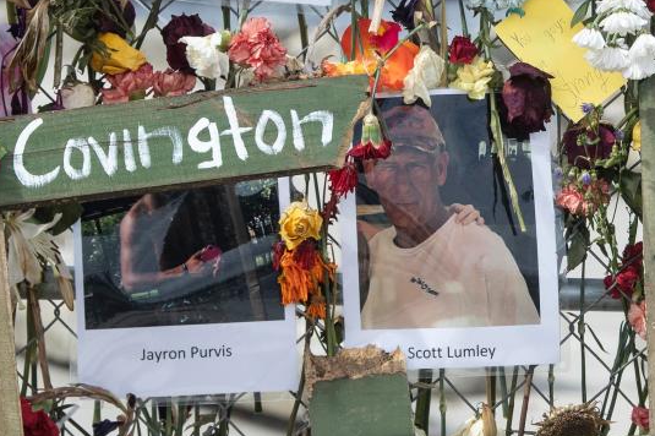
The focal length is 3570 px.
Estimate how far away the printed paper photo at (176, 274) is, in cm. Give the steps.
Opposite edges: (78, 321), (297, 321)
Real size ~ 22.3 cm
Apparent size = 297 - 78 = 219 px
Depth = focal length * real size / apparent size = 3570 * 22.3 / 219 = 363.5 cm
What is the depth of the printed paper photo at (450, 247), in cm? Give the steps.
Opposite edges: (449, 90), (449, 368)
Real size ~ 28.1 cm
Apparent size = 368 - 90 = 278 px
Depth = focal length * real size / apparent size = 3570 * 28.1 / 278 = 360.9 cm
